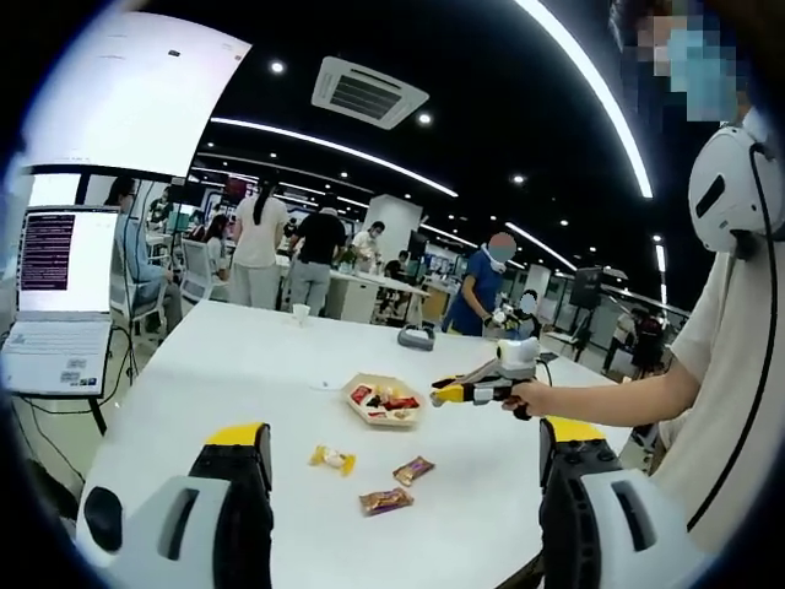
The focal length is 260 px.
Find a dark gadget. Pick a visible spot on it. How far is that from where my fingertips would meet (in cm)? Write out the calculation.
Where the fingertips would meet: at (395, 402), depth ≈ 12.4 cm
Dark gadget: at (415, 335), depth ≈ 115.4 cm
Ahead = object depth - fingertip depth = 115.4 - 12.4 = 103.0 cm
Right of the fingertips ≈ 6.8 cm
Down from the fingertips ≈ 9.8 cm
Total distance = sqrt(ahead^2 + right^2 + down^2) = sqrt(103.0^2 + 6.8^2 + 9.8^2) = 103.7 cm
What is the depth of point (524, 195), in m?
3.741
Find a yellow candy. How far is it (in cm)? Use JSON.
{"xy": [330, 459], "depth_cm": 37.2}
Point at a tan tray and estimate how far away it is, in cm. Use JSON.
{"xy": [385, 399], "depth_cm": 61.9}
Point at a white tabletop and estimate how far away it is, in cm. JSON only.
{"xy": [233, 367], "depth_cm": 55.0}
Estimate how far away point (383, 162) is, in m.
3.708
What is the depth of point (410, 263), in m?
4.481
